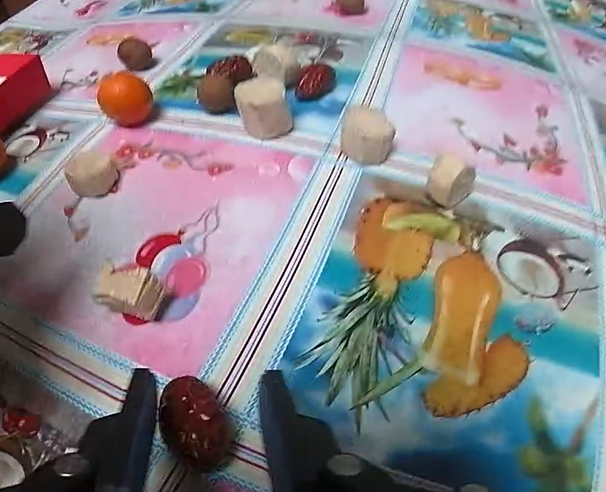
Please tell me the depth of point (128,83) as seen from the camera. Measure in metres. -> 0.218
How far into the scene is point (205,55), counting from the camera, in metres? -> 0.291
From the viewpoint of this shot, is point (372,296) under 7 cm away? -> No.
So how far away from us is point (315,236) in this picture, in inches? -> 7.1
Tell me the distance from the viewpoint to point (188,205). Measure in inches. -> 7.6
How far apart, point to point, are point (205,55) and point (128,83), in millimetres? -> 91
